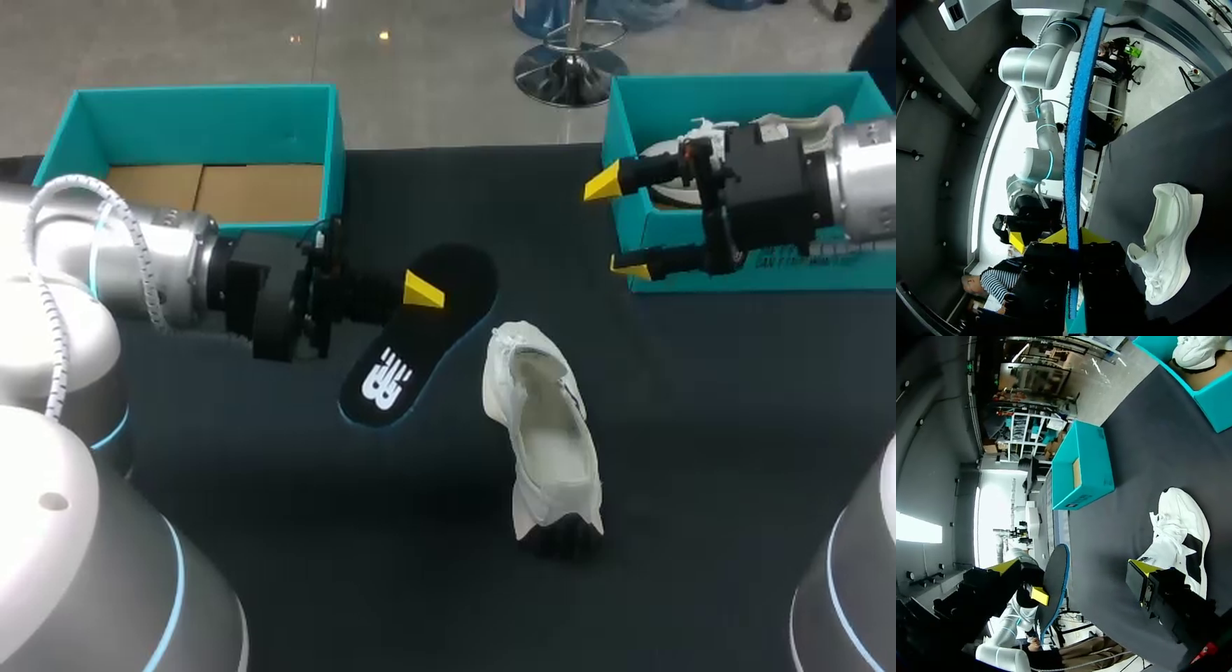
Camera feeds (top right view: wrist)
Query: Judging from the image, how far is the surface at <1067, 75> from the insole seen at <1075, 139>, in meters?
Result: 4.069 m
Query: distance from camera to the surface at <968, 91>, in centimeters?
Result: 238.5 cm
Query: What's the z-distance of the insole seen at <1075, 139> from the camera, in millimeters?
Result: 55 mm
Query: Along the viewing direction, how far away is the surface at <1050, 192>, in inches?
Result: 121.4 in
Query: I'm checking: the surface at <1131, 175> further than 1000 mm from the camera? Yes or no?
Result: No
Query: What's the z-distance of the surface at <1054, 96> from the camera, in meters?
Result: 3.283 m
